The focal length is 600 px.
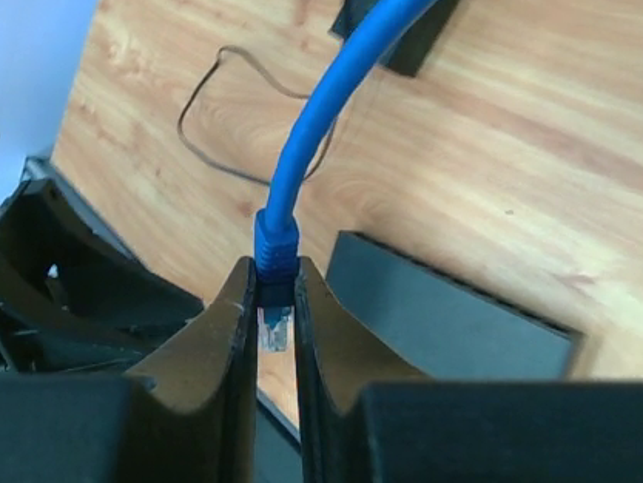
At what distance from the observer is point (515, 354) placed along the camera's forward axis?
328mm

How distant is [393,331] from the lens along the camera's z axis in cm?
37.6

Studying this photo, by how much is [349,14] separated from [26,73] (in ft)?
1.63

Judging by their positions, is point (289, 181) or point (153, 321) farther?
point (153, 321)

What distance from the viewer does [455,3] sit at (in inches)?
14.56

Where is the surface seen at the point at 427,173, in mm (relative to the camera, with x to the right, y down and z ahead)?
(68, -44, 388)

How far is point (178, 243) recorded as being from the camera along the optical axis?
554mm

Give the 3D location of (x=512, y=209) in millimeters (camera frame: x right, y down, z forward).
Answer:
(110, -19, 353)

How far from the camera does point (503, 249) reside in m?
0.36

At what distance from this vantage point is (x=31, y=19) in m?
0.66

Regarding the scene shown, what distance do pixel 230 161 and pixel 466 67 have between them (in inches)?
8.71

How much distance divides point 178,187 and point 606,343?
380 mm

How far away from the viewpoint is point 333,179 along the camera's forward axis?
0.44 meters

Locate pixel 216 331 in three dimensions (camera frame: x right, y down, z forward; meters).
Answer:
(-0.017, 0.014, 0.097)

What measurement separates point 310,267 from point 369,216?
28.4 cm

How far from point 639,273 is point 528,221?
0.06 meters

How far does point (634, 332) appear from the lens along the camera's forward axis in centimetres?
31.4

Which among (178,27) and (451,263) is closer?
(451,263)

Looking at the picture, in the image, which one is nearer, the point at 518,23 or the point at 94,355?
the point at 94,355

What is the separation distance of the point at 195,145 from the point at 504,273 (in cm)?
30.7

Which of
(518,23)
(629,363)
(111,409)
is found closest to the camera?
(111,409)

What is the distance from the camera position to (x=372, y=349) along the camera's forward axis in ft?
0.30

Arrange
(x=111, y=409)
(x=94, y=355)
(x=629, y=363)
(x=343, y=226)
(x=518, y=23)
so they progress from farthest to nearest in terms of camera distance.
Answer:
(x=343, y=226) > (x=518, y=23) > (x=629, y=363) > (x=94, y=355) > (x=111, y=409)
